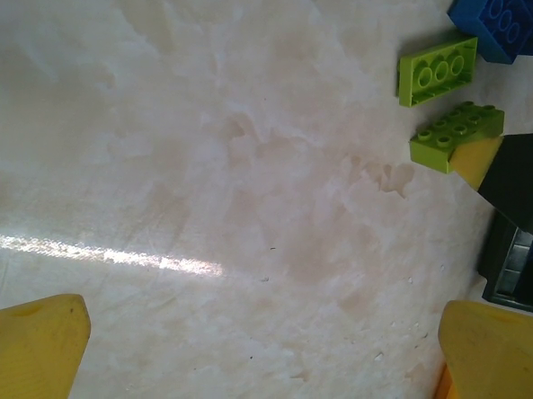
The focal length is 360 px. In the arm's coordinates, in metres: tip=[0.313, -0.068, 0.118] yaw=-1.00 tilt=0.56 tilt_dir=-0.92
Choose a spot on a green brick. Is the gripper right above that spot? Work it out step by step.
Green brick: at (434, 71)
Going straight down, the gripper lands at: (153, 182)
Offset right in the picture ≈ 0.184 m
Offset up in the picture ≈ 0.046 m
Picture right, in the arm's axes = (cos(yaw), sin(yaw)) = (cos(-1.00), sin(-1.00)) = (0.540, -0.841)
Picture up, in the arm's axes = (-sin(yaw), cos(yaw)) = (0.841, 0.540)
Move = offset right · picture right + offset up · picture up = 0.184 · (0.540, -0.841) + 0.046 · (0.841, 0.540) = (0.138, -0.130) m
Target = tip + move = (0.313, -0.068) + (0.138, -0.130) = (0.451, -0.198) m
Distance to move = √(0.138² + (-0.130)²) = 0.190 m
Lined up (within 0.02 m)? 0.190 ≥ 0.02, so no
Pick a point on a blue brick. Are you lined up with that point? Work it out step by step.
Blue brick: at (490, 12)
Going straight down, the gripper lands at: (153, 182)
Offset right in the picture ≈ 0.217 m
Offset up in the picture ≈ 0.081 m
Picture right, in the arm's axes = (cos(yaw), sin(yaw)) = (cos(-1.00), sin(-1.00)) = (0.540, -0.841)
Picture up, in the arm's axes = (-sin(yaw), cos(yaw)) = (0.841, 0.540)
Move = offset right · picture right + offset up · picture up = 0.217 · (0.540, -0.841) + 0.081 · (0.841, 0.540) = (0.185, -0.139) m
Target = tip + move = (0.313, -0.068) + (0.185, -0.139) = (0.498, -0.207) m
Distance to move = √(0.185² + (-0.139)²) = 0.231 m
Lined up (within 0.02 m)? 0.231 ≥ 0.02, so no
